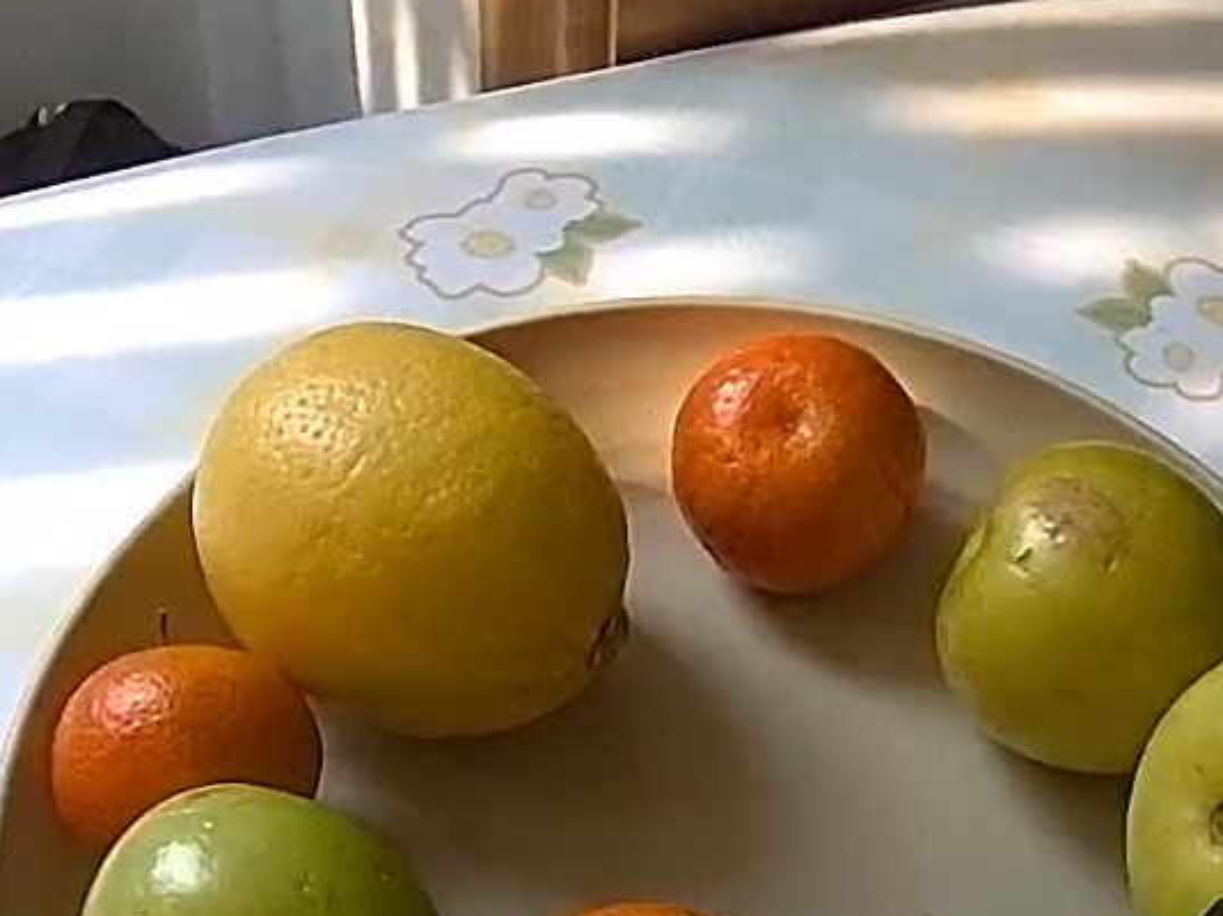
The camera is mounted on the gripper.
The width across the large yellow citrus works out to 6 cm.
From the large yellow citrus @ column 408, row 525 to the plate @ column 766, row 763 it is 7 cm.
